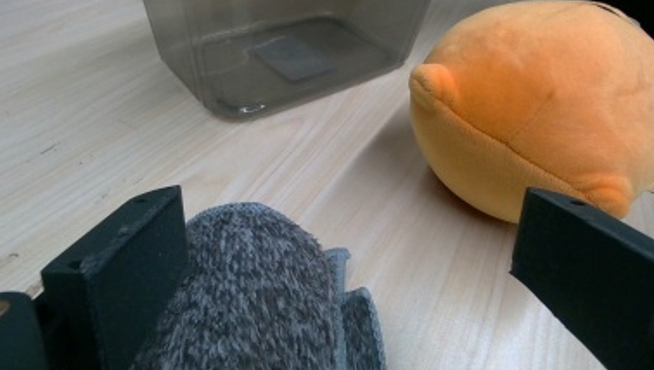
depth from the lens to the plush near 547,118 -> 160 millimetres
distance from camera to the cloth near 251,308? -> 126 millimetres
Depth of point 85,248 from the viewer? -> 65 millimetres
